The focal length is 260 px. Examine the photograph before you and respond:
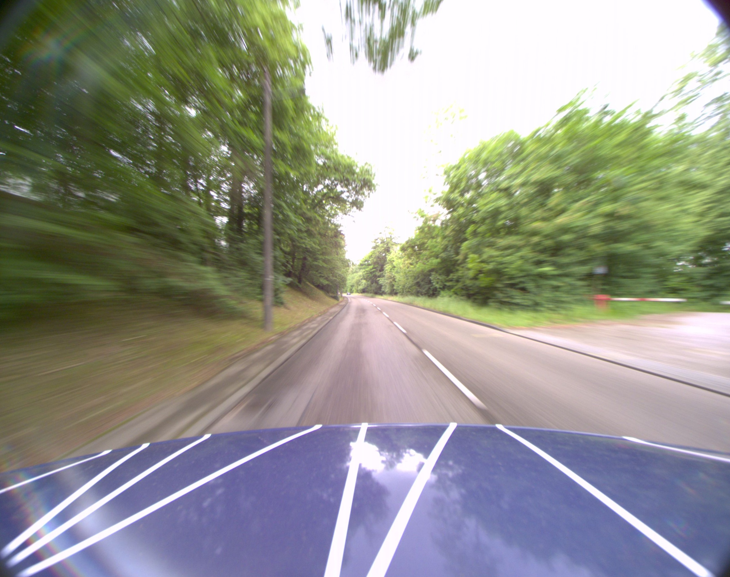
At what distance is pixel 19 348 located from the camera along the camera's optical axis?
3.70 m

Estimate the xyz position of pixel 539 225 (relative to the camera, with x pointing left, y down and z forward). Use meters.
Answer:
(-7.34, -2.64, 11.05)

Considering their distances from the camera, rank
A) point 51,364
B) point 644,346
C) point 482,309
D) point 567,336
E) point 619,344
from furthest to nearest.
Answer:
point 482,309
point 567,336
point 619,344
point 644,346
point 51,364

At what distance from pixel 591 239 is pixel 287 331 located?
1365 centimetres

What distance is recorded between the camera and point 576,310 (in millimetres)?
10609

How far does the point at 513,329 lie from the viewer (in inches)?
369

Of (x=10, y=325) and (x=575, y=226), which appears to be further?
(x=575, y=226)

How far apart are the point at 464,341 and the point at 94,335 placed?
8822mm

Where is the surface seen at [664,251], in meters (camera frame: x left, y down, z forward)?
(-13.41, -1.64, 11.71)

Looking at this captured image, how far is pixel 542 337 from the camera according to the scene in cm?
822

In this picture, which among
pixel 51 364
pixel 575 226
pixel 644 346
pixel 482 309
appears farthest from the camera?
pixel 482 309

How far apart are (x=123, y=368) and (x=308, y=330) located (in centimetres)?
650

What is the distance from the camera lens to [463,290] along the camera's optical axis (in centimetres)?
2064

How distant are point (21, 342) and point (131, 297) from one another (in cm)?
263

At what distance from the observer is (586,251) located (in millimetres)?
11736

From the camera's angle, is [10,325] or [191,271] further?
[191,271]

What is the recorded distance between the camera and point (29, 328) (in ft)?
13.5

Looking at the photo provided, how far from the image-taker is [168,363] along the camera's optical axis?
502cm

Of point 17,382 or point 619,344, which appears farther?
point 619,344

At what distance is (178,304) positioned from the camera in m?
7.49

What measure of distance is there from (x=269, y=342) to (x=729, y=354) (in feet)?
36.5

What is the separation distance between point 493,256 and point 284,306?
11267mm

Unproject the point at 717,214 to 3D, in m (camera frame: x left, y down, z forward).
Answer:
(-21.35, -4.43, 15.87)
